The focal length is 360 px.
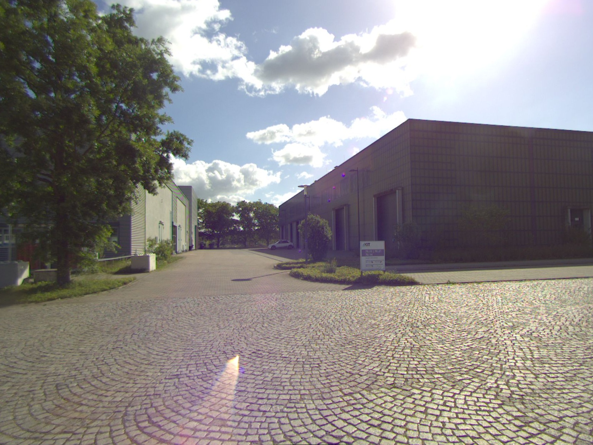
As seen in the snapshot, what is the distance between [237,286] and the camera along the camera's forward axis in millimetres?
11331

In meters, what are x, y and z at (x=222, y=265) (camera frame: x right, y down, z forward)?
(-4.03, 2.26, 20.24)

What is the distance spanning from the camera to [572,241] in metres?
22.9

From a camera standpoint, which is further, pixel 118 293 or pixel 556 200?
pixel 556 200

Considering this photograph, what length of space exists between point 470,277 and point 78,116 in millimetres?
12651

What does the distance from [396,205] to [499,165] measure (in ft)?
30.7

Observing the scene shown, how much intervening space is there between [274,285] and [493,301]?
20.3 ft

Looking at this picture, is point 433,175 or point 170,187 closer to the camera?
point 433,175

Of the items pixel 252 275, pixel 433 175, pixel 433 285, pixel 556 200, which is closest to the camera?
pixel 433 285

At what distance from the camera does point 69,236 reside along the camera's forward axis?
11505 millimetres

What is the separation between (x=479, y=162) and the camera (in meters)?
29.5

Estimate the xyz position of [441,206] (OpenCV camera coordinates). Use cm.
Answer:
(1153, -118, 2836)

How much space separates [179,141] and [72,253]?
5057mm

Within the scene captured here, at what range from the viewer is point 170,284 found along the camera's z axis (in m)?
12.4

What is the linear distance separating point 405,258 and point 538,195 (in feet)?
60.7

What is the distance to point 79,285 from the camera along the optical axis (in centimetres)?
1163

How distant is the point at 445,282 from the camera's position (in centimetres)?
1140

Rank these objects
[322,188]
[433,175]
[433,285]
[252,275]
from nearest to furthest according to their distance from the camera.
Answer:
[433,285], [252,275], [433,175], [322,188]

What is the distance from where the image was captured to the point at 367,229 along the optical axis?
120ft

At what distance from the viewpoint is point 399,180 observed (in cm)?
2962

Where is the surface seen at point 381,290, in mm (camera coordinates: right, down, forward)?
(2383, 1812, 10039)

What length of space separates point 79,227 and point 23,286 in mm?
2448

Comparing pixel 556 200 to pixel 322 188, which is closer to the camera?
pixel 556 200
